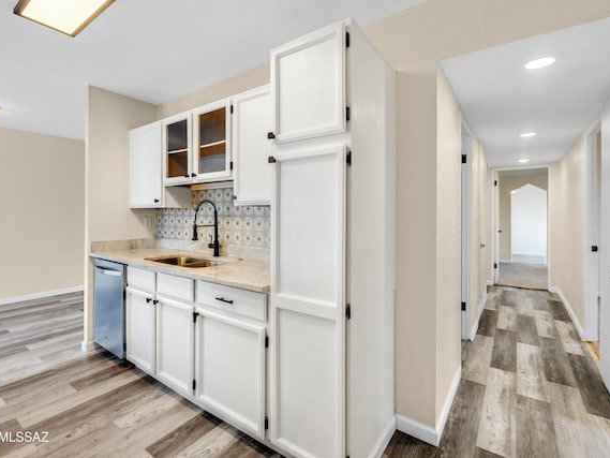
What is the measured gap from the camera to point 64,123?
4176 mm

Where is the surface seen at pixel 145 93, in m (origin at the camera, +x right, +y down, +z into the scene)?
(-1.61, -1.36, 3.19)

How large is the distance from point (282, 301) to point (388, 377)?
814 millimetres

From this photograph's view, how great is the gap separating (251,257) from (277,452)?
1.40 m

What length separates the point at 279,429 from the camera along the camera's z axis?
65.3 inches

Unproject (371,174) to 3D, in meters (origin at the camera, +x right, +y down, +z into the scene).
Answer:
(0.33, -0.27, 1.61)

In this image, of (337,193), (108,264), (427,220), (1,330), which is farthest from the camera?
(1,330)

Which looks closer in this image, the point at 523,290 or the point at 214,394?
the point at 214,394

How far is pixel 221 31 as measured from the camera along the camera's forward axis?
2.14 m

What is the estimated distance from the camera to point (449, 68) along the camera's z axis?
1.90 meters

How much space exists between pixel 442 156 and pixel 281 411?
169cm

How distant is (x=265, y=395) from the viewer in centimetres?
172

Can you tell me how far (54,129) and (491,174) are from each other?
6880 mm

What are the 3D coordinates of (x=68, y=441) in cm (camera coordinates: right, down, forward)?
(-136, 122, 180)

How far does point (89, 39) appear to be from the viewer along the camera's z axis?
7.34ft

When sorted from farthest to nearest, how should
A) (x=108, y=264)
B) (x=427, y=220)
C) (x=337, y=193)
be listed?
(x=108, y=264), (x=427, y=220), (x=337, y=193)

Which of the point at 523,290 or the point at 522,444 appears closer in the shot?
the point at 522,444

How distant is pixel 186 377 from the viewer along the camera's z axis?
6.99 ft

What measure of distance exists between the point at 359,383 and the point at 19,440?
1.99 metres

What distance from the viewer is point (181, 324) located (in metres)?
2.14

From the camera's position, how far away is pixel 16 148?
4.38 meters

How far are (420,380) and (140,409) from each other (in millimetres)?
1810

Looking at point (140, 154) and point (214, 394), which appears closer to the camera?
point (214, 394)
